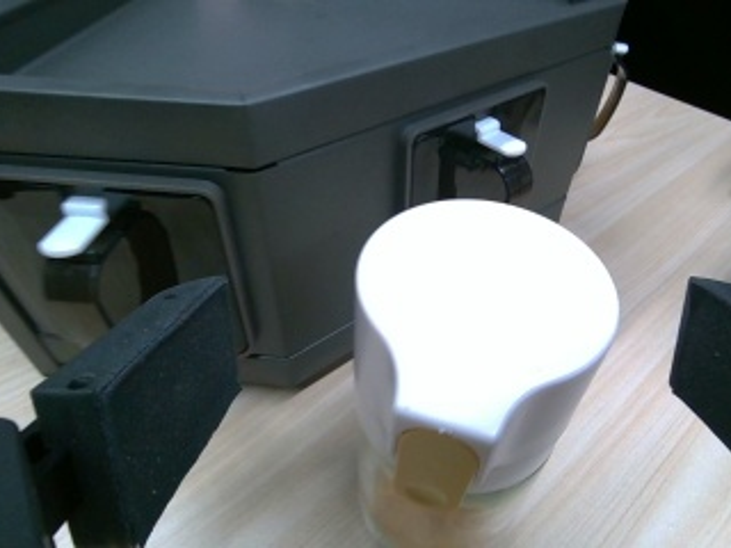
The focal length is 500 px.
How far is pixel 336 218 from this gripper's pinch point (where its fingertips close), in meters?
0.08

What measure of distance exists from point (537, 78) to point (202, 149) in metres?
0.14

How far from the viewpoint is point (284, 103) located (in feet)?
0.47

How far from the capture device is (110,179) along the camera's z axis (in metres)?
0.15

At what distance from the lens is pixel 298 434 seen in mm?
218

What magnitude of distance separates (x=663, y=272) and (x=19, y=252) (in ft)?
1.08

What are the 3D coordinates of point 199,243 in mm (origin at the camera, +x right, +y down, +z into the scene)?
(-54, -10, 168)

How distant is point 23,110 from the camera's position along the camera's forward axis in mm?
144

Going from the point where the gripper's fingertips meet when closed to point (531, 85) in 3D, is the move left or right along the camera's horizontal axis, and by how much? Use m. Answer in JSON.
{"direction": "right", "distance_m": 0.051}

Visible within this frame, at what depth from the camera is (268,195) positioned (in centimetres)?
15.6

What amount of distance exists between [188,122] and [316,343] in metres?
0.11

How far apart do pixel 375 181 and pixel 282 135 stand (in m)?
0.04

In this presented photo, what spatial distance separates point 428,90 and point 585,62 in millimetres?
103

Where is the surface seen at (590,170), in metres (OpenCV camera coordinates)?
(0.186, -0.086, 0.393)

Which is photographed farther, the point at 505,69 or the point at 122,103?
the point at 505,69

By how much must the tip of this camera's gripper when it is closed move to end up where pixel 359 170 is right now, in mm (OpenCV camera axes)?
(-22, -44, 62)

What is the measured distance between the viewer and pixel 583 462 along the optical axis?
0.21m

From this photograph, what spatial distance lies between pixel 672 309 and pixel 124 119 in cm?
28.7

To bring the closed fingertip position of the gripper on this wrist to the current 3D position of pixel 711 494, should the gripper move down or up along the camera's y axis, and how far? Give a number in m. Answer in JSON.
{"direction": "down", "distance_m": 0.086}

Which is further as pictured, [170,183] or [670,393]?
[670,393]

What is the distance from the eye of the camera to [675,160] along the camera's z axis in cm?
40.9

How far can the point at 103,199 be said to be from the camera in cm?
15.4

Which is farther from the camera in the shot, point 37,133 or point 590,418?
point 590,418

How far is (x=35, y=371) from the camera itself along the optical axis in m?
0.24

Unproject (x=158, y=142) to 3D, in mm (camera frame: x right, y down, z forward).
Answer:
(-58, -37, 147)
